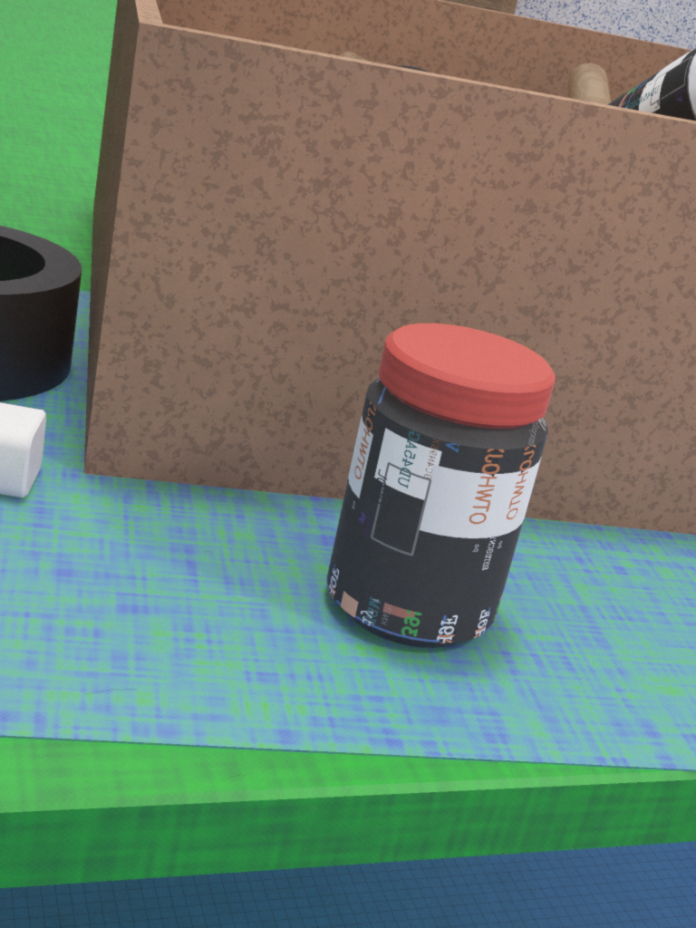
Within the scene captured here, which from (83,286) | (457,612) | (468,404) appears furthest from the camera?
(83,286)

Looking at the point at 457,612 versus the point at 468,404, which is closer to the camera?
the point at 468,404

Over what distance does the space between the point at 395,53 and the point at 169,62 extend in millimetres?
427

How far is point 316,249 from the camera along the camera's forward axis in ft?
1.56

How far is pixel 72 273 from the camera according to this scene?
0.57m

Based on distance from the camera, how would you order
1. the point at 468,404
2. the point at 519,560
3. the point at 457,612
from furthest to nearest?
the point at 519,560, the point at 457,612, the point at 468,404

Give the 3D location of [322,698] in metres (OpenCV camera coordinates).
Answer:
(-0.008, 0.072, 0.393)

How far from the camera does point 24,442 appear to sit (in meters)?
0.46

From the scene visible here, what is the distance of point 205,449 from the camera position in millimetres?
504

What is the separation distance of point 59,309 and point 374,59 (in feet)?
1.22

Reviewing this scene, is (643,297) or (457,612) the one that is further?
(643,297)

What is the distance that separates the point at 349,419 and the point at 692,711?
0.565ft

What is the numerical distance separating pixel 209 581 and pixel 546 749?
129mm

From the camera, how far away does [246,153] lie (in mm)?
456

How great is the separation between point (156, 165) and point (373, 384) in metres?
0.11

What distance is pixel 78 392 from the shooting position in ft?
1.87

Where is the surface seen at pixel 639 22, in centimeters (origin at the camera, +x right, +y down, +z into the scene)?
(84.0, -127.4, 369.8)

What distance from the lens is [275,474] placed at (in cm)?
51.3

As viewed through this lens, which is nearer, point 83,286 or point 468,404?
point 468,404

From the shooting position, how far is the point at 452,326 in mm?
436

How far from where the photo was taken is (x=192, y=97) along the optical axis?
444mm

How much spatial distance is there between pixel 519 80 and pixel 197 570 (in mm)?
529

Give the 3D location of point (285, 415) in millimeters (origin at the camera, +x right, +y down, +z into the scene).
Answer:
(-25, -19, 503)
